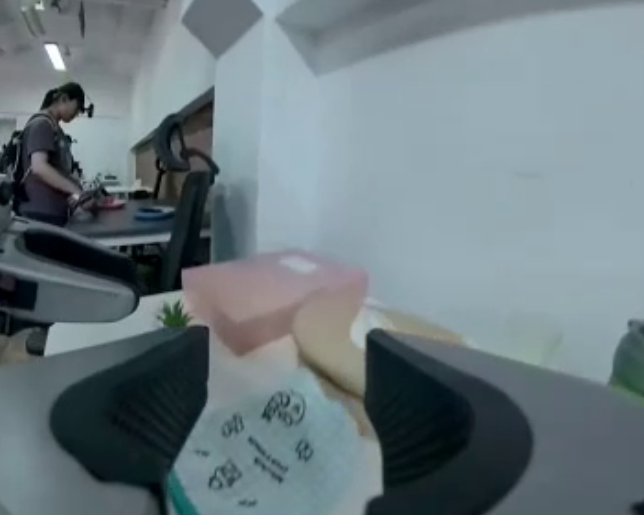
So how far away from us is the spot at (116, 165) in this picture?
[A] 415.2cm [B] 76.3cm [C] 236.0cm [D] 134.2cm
[A] 415.2cm
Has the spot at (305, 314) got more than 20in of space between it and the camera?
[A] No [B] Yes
[A] No
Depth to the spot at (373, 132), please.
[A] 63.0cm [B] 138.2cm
[A] 63.0cm
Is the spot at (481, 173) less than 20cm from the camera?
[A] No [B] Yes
[A] No
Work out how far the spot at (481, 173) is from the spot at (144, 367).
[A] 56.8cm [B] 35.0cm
[A] 56.8cm
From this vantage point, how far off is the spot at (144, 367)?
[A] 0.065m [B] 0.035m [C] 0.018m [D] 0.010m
[A] 0.065m
